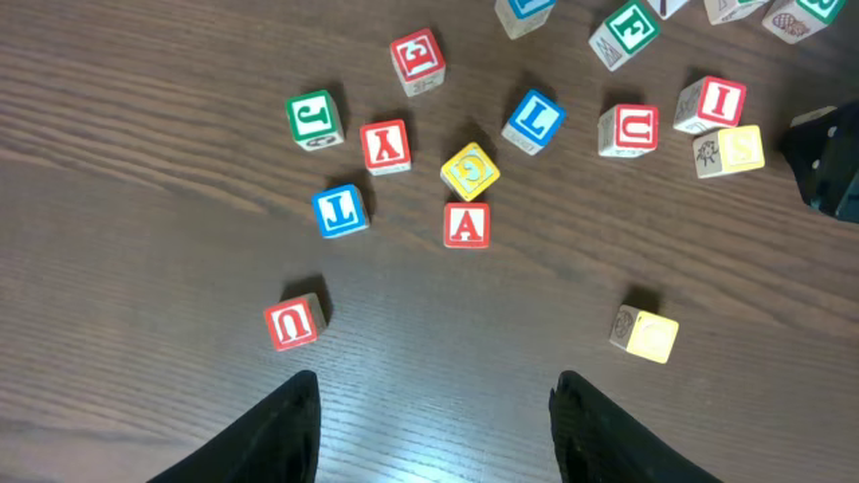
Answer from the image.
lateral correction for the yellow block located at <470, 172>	right
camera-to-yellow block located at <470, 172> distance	0.297 metres
